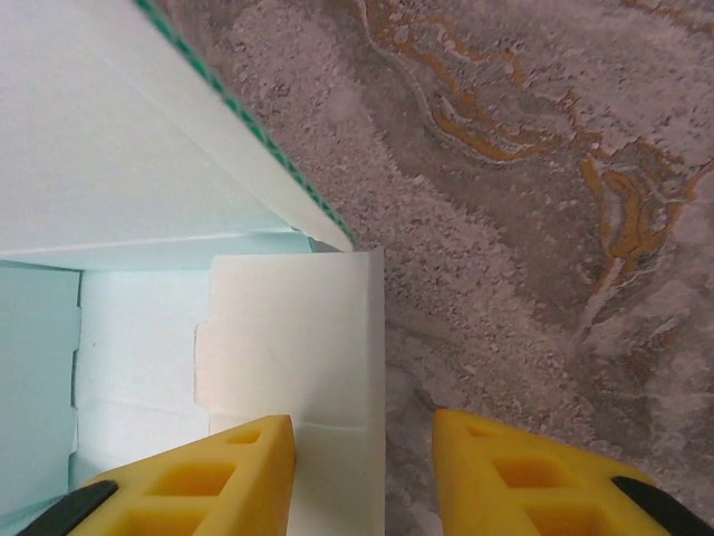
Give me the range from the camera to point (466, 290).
12.6 centimeters.

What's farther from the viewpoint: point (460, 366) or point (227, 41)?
Point (227, 41).

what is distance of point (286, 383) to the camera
9.6 centimeters.

